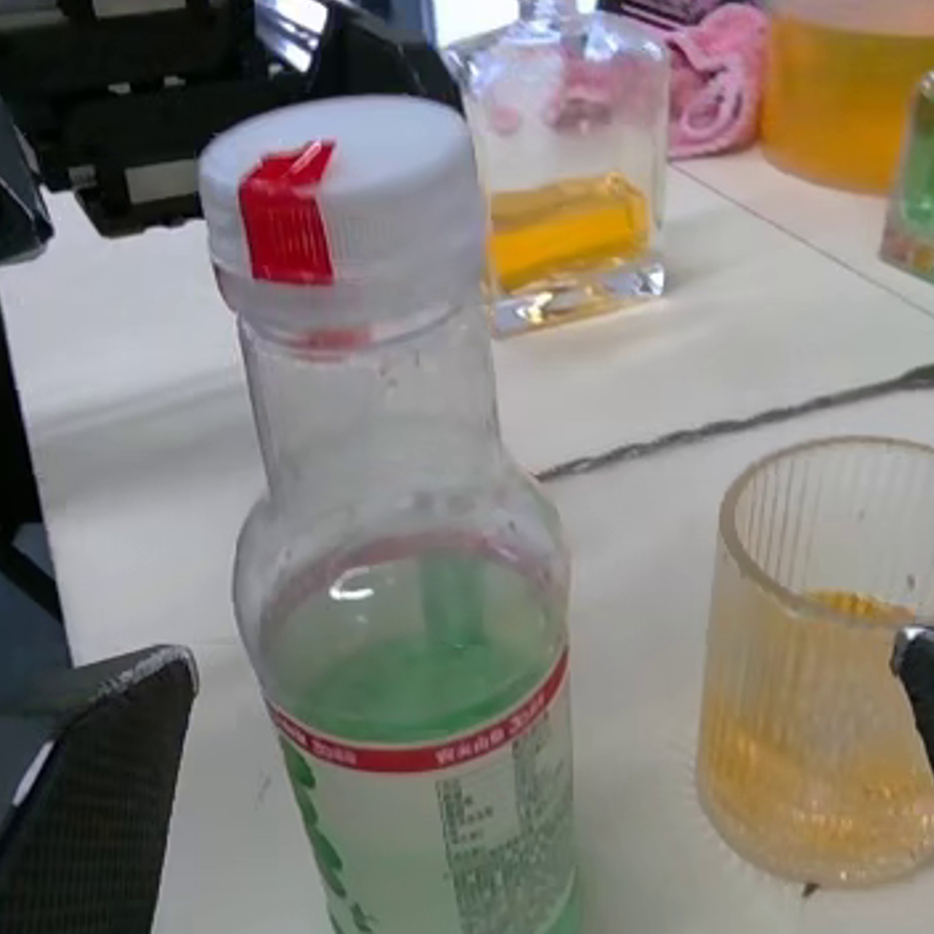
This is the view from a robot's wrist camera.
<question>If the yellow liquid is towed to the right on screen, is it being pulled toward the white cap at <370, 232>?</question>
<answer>no</answer>
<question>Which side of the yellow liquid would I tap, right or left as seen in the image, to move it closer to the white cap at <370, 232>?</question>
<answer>right</answer>
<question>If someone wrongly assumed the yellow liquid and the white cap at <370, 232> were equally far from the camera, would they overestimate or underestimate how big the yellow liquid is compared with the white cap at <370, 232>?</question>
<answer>underestimate</answer>
